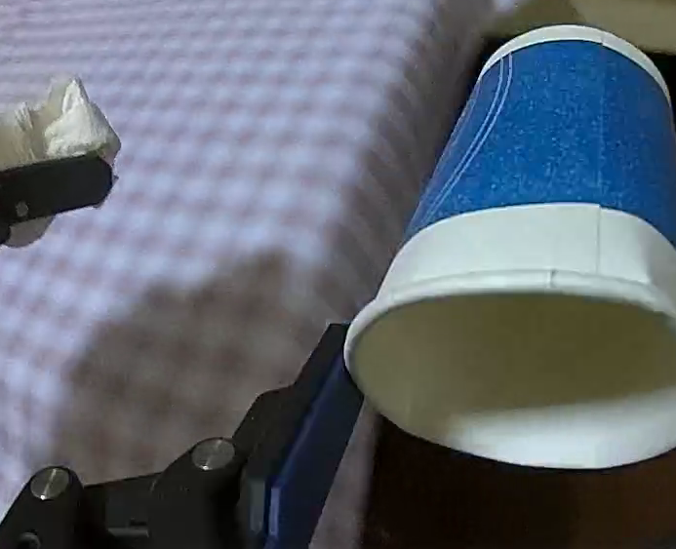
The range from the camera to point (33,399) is 296 millimeters.
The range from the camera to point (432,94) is 417 millimeters.
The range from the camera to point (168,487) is 80 millimeters.
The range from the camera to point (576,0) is 568 millimeters.
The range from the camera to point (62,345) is 310 millimeters.
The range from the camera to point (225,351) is 282 millimeters.
